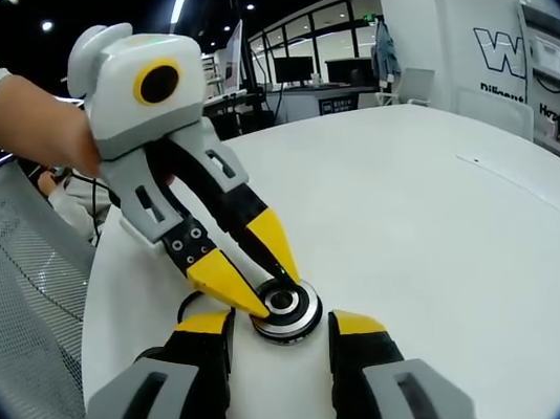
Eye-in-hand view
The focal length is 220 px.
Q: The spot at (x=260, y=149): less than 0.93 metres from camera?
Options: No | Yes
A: Yes
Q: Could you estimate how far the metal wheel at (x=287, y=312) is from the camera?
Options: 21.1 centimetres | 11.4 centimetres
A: 11.4 centimetres
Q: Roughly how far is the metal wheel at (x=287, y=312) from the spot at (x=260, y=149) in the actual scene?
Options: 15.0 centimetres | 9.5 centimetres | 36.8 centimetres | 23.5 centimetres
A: 36.8 centimetres
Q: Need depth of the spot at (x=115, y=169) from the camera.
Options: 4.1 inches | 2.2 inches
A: 4.1 inches
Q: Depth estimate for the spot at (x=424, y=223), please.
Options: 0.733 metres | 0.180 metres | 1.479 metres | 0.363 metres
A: 0.180 metres
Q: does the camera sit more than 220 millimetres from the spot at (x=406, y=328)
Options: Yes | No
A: No
